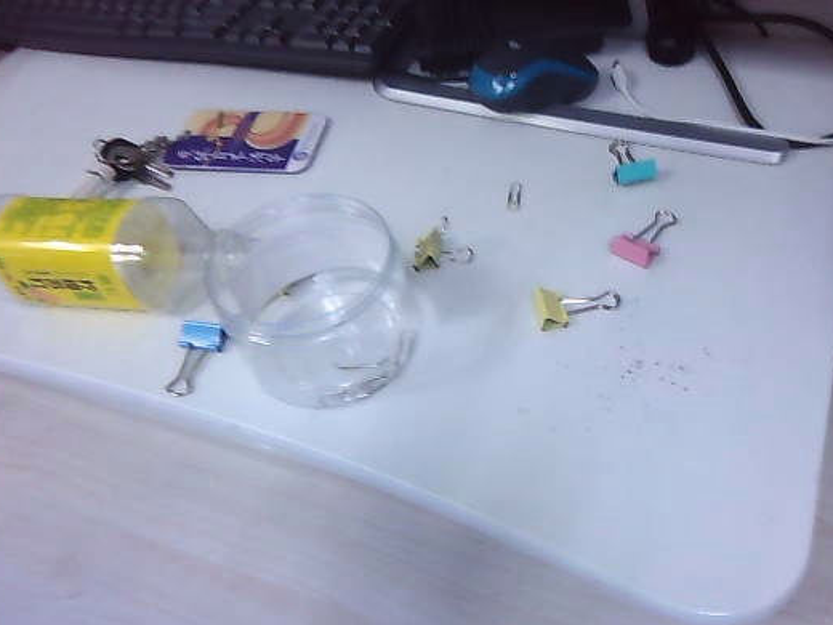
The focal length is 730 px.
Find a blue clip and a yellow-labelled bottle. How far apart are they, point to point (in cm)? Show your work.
Blue clip: pixel (631, 172), depth ≈ 47.4 cm
Yellow-labelled bottle: pixel (63, 252), depth ≈ 41.4 cm
Gap in the image plane ≈ 33.8 cm
Depth gap = 47.4 − 41.4 = 6.0 cm
Total distance = √(gap in the image plane² + depth gap²) = √(33.8² + 6.0²) = 34.3 cm
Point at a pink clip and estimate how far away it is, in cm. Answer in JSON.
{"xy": [639, 249], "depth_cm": 43.3}
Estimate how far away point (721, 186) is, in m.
0.473
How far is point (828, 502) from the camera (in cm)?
40.0
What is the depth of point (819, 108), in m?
0.509
